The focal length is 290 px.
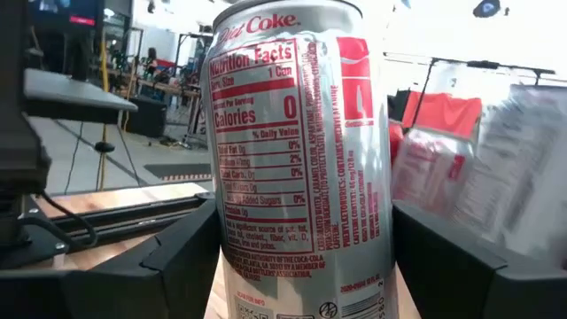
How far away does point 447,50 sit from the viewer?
3293mm

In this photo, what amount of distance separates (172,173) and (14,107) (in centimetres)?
298.6

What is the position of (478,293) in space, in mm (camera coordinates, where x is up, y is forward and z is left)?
(-29, 63, -43)

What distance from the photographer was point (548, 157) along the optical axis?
5.61 inches

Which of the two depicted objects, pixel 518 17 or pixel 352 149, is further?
pixel 518 17

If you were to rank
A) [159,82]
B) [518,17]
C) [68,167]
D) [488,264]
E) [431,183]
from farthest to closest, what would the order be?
[159,82] > [518,17] > [68,167] > [431,183] > [488,264]

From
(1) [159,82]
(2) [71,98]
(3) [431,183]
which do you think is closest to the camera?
(3) [431,183]

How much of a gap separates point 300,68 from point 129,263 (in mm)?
62

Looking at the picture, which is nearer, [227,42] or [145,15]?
[227,42]

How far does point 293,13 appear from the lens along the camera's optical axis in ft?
0.26

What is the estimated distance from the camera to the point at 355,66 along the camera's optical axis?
81 millimetres

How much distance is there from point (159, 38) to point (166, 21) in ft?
0.94

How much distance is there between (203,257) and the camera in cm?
8.1

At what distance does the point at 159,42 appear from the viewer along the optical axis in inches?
178.84

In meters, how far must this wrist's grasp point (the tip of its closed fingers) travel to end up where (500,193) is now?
0.12

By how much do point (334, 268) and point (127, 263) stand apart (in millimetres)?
53

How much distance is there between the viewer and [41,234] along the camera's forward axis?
1.179 ft

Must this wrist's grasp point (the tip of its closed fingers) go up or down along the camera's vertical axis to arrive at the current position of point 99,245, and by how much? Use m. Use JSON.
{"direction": "down", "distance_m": 0.100}

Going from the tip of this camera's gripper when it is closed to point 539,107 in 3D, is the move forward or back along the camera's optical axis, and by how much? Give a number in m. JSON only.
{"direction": "forward", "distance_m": 0.038}

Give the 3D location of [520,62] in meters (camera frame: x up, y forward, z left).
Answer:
(1.036, 2.999, -2.501)

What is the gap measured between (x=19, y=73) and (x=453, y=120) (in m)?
3.32

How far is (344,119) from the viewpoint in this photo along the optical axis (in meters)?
0.08

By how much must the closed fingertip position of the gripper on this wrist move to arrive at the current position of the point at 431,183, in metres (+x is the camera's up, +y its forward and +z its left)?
(-0.002, 0.149, -0.123)

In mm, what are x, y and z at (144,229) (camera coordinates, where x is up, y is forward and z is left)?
(-108, 459, 219)

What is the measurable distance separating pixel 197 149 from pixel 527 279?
450.9cm

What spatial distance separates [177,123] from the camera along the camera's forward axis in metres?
4.67

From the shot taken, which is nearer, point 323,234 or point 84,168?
point 323,234
